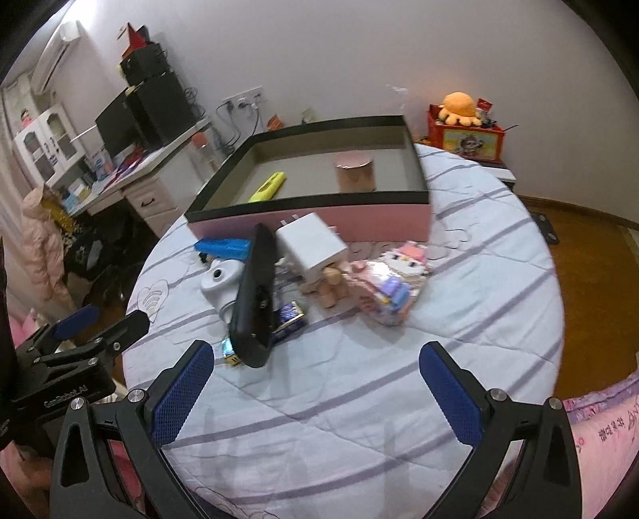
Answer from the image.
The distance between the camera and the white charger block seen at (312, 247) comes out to 19.3 centimeters.
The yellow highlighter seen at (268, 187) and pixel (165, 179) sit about 88.0 centimeters from each other.
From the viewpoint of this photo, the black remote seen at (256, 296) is 18.5 centimeters away.
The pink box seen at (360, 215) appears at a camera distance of 22.6 centimeters.
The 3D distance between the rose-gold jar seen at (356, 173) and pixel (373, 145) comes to 17.3 centimeters.
